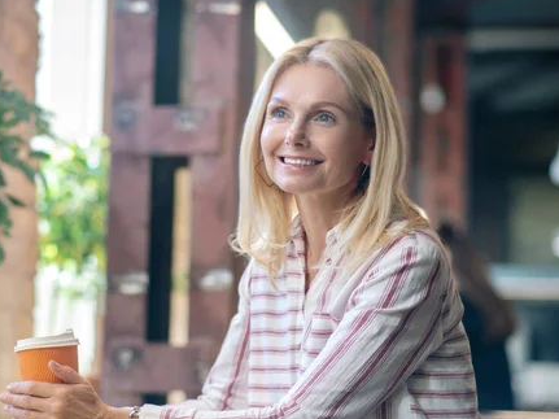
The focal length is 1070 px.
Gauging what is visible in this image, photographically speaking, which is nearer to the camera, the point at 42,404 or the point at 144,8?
the point at 42,404

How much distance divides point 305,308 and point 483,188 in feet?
34.7

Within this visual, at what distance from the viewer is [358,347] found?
1470mm

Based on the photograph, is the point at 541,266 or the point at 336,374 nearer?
the point at 336,374

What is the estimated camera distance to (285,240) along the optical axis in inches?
73.0

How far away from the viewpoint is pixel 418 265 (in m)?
1.53

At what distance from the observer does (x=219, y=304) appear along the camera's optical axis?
2.74 metres

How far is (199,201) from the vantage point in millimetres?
2749

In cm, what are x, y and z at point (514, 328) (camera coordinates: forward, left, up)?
(442, -96, -49)

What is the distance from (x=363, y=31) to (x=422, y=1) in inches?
134

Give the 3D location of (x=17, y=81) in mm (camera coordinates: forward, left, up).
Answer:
(2863, 703, 345)

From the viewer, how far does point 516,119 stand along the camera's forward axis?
12.1 m

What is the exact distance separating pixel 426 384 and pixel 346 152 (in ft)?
1.31

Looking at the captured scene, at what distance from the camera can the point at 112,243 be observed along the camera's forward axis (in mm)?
2756

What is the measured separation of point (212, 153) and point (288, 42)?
62 centimetres

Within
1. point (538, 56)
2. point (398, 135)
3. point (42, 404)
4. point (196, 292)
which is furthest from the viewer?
point (538, 56)

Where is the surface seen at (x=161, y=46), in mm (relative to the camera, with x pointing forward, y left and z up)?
(2835, 312, 432)

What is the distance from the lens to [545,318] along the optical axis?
979 cm

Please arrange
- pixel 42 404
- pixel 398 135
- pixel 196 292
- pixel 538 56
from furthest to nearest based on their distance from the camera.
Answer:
pixel 538 56 → pixel 196 292 → pixel 398 135 → pixel 42 404

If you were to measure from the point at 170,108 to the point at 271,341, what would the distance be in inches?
43.9

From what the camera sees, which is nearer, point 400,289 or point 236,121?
point 400,289

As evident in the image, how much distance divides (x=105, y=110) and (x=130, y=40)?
3977 millimetres

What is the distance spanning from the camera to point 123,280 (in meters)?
2.75
